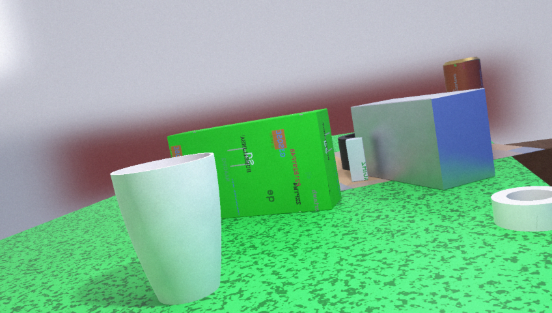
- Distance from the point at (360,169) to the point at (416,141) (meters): 0.108 metres
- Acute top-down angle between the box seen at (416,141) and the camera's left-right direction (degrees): 71°
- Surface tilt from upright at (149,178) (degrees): 2°
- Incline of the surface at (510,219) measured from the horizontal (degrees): 90°
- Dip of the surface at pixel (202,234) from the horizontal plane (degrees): 82°
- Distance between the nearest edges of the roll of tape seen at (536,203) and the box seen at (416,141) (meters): 0.104 metres
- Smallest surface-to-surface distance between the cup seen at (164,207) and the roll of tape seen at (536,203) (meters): 0.201 metres
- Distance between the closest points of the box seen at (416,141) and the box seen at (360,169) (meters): 0.007 metres
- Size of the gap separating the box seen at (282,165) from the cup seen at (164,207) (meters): 0.151 metres
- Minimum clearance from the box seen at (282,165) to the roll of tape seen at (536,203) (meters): 0.161 metres
